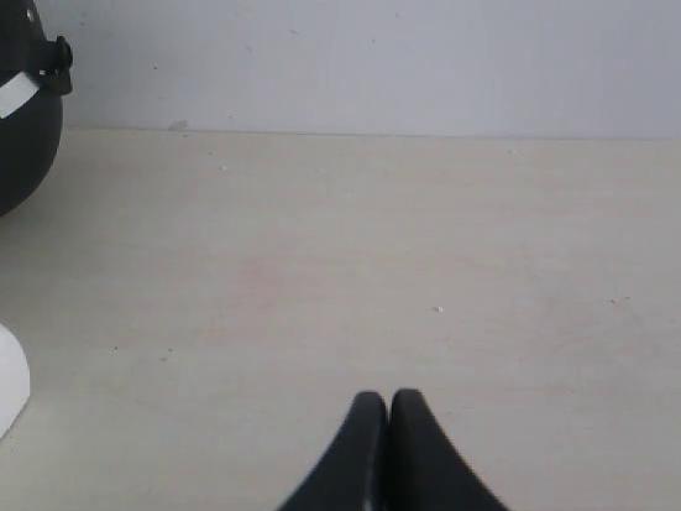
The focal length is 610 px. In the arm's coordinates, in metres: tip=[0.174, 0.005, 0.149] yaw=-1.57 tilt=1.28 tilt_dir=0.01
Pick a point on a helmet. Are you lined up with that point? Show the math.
Helmet: at (25, 124)
Where the gripper would land if lowered vertically: below the image
Gap right in the image ≈ -0.246 m
Gap up in the image ≈ 0.312 m
Image right, in the arm's axes = (cos(yaw), sin(yaw)) = (cos(-1.57), sin(-1.57)) = (0.001, -1.000)
Image up, in the arm's axes = (-sin(yaw), cos(yaw)) = (1.000, 0.001)
Move = gap right × image right + gap up × image up = -0.246 × (0.001, -1.000) + 0.312 × (1.000, 0.001) = (0.312, 0.246) m
Target = tip + move = (0.174, 0.005) + (0.312, 0.246) = (0.486, 0.251) m
Distance to move = √(0.312² + 0.246²) = 0.397 m
Lined up (within 0.02 m)? 0.397 ≥ 0.02, so no
